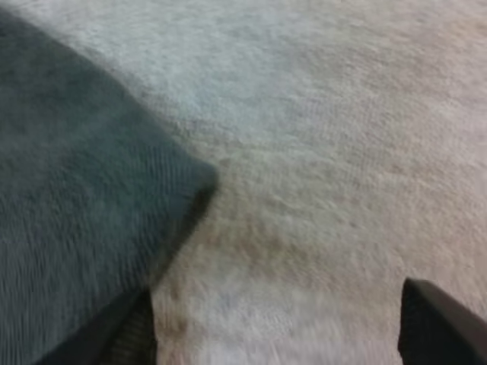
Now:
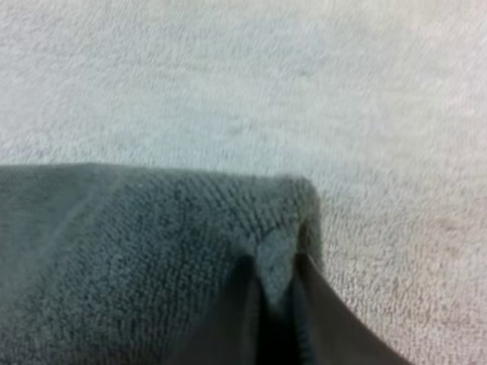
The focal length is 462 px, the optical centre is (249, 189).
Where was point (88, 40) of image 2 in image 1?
out of view
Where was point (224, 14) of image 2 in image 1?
out of view
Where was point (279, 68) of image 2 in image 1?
out of view
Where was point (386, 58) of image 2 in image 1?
out of view
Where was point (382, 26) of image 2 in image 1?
out of view
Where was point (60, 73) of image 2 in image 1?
out of view
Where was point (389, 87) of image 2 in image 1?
out of view
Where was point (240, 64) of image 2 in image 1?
out of view
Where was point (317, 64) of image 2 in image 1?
out of view
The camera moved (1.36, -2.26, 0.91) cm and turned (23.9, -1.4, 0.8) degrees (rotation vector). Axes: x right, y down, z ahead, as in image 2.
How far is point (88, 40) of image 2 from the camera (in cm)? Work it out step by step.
In image 1: out of view, so can't triangulate
Depth ≈ 26.9 cm
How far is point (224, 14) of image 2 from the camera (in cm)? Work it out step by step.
In image 1: out of view, so can't triangulate
Depth ≈ 27.0 cm
